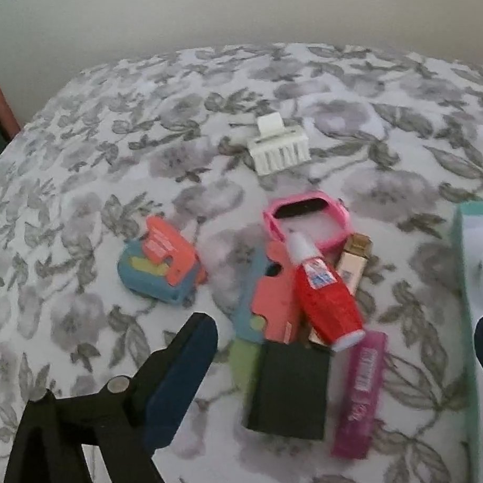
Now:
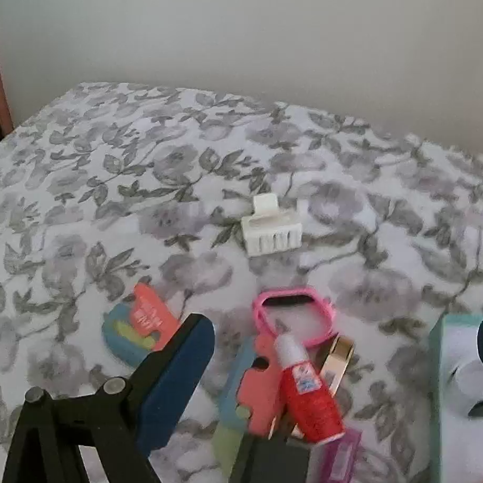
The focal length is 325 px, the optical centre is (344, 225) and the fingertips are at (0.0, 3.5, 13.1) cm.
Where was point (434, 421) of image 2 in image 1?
[464, 320]
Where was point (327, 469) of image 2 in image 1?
[351, 380]
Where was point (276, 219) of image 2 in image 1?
[282, 136]
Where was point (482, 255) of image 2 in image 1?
out of view
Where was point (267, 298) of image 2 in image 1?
[278, 207]
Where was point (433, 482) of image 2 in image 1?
[470, 392]
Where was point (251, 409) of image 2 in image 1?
[265, 318]
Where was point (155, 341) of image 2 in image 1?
[168, 267]
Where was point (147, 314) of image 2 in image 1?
[160, 242]
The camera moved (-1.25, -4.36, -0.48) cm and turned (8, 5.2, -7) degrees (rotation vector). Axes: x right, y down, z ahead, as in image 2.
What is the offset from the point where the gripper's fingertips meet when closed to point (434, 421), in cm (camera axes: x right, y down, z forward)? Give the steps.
Same point in image 1: (464, 320)
Lens distortion: too large to triangulate
Estimated depth ~ 18.9 cm
Right of the camera ~ 6.2 cm
Down from the camera ~ 13.6 cm
From the fingertips = (right, down, depth) - fingertips = (6.2, 13.6, 18.9) - (0.0, 3.5, 13.1) = (6.2, 10.1, 5.8) cm
Between the fingers? no
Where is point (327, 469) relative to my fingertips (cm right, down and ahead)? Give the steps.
Same point in image 1: (351, 380)
Lens distortion: too large to triangulate
Estimated depth ~ 16.5 cm
Right of the camera ~ -1.1 cm
Down from the camera ~ 15.6 cm
From the fingertips = (right, down, depth) - fingertips = (-1.1, 15.6, 16.5) - (0.0, 3.5, 13.1) = (-1.1, 12.1, 3.4) cm
Between the fingers? no
